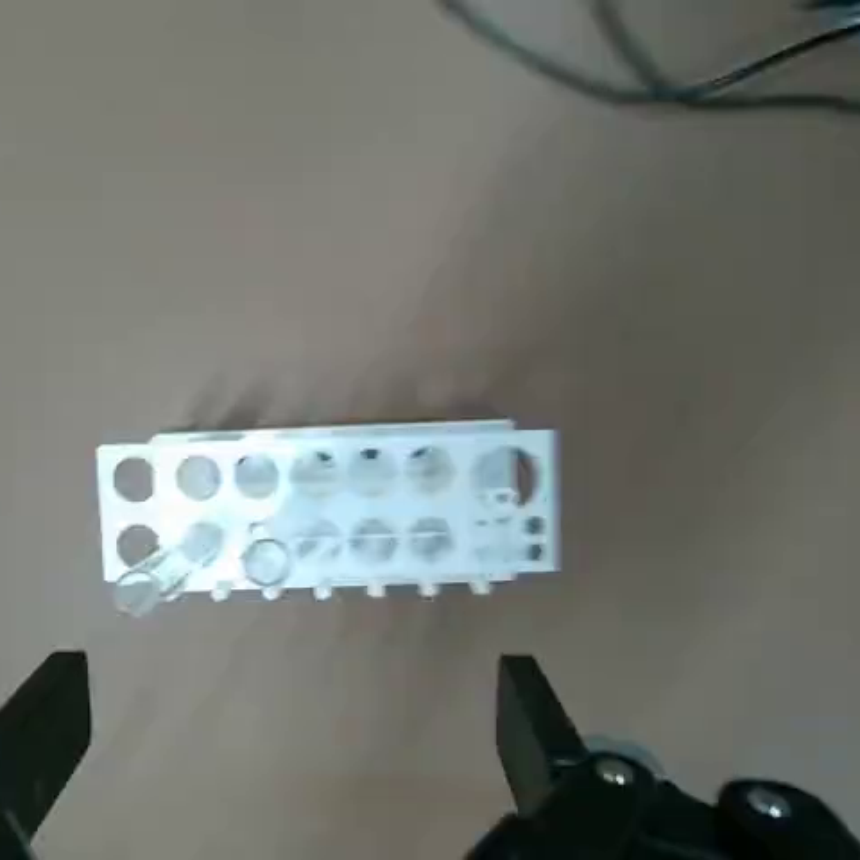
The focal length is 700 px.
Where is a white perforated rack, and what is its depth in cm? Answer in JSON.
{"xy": [326, 507], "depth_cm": 34.1}
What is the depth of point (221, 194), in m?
0.426
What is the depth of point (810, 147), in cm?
41.0
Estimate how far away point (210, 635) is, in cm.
44.6
